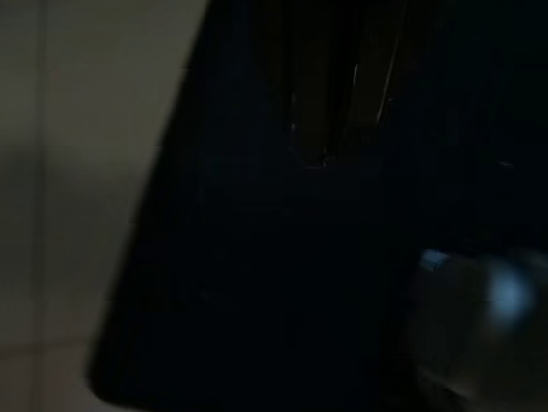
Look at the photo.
Estimate the distance between the camera and pixel x=7, y=207.
About 32.3 inches.
What is the Euclidean distance between pixel x=39, y=241 and pixel x=7, y=207?
The distance is about 3.5 inches.
Find the depth of pixel x=41, y=75.
34.6 inches from the camera.
Let me know the depth of pixel x=304, y=96.
Approximately 3.1 inches.
What distance is pixel x=46, y=219 from the camera at?
I'd say 31.7 inches.
Out of pixel x=51, y=260 and pixel x=19, y=33, which one is the farther away?
Pixel x=19, y=33 lies farther out.
Compute the depth of pixel x=39, y=241 in camera coordinates.
Pixel x=39, y=241 sits about 31.4 inches away.
